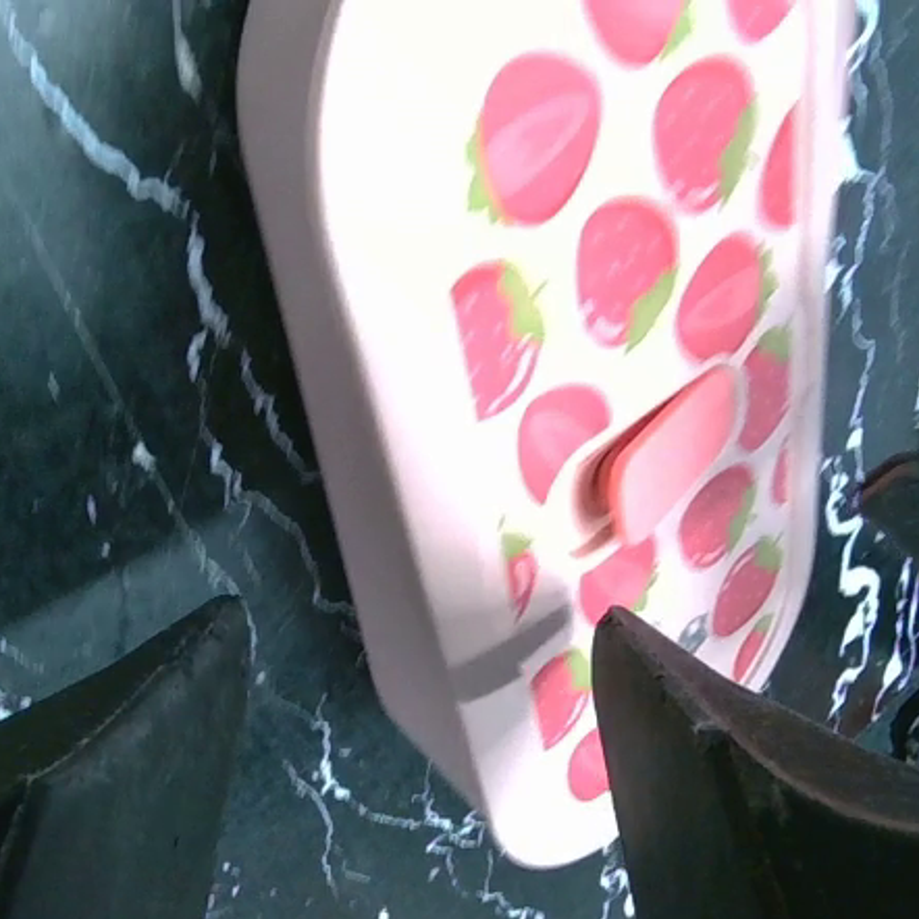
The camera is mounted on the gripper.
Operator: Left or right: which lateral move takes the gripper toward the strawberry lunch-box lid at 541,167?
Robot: right
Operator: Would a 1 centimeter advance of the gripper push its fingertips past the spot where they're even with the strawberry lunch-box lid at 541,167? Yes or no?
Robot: no
